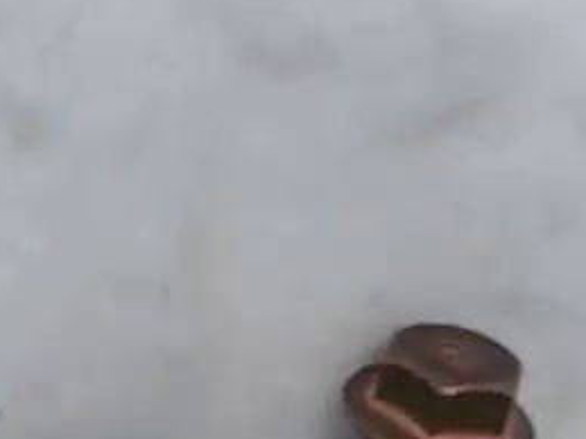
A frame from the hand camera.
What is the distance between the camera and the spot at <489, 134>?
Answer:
Estimated at 11.8 cm.
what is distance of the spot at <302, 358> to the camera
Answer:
Maybe 12.3 cm.
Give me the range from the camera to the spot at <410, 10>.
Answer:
About 11.3 cm.
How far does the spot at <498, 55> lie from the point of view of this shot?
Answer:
The depth is 11.5 cm.
